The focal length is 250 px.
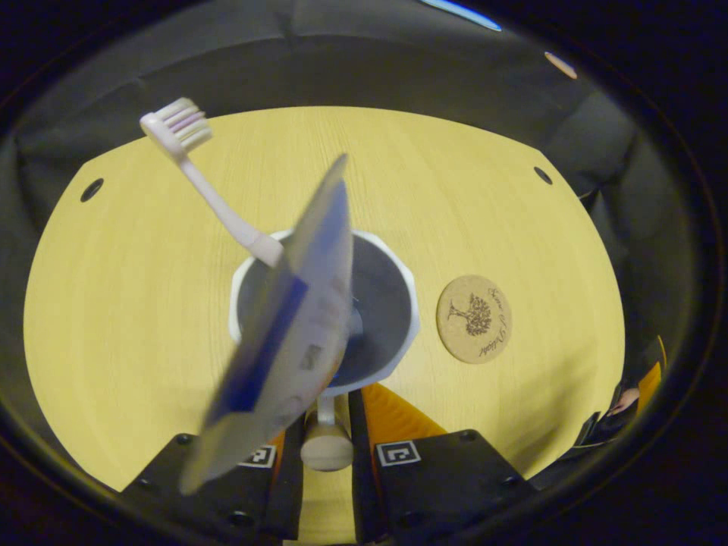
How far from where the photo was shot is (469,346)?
0.207 meters

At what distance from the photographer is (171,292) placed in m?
0.166

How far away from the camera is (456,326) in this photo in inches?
8.32

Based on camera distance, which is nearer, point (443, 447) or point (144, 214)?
point (443, 447)

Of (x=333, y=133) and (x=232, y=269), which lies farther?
(x=333, y=133)

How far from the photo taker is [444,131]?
34.5 cm

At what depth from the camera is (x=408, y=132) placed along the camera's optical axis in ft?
1.043

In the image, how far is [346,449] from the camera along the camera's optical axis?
7.0cm

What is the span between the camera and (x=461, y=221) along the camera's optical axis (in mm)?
262

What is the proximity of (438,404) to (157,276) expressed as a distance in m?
0.297

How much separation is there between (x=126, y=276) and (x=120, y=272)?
12 mm

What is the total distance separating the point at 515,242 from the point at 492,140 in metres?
0.296

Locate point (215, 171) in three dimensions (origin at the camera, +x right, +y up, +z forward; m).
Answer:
(-0.168, 0.139, 0.223)

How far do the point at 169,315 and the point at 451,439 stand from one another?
227 millimetres

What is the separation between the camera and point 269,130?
266 mm

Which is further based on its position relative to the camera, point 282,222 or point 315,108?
point 315,108

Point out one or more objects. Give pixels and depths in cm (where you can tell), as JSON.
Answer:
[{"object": "round cork coaster", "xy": [475, 318], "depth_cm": 22.0}, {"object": "toothpaste tube", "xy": [289, 334]}, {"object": "white cup", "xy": [406, 334]}, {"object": "yellow desktop", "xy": [129, 304], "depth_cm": 15.0}, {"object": "white toothbrush", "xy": [213, 202]}]

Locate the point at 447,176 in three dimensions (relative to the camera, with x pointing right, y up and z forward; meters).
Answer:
(0.115, 0.145, 0.289)
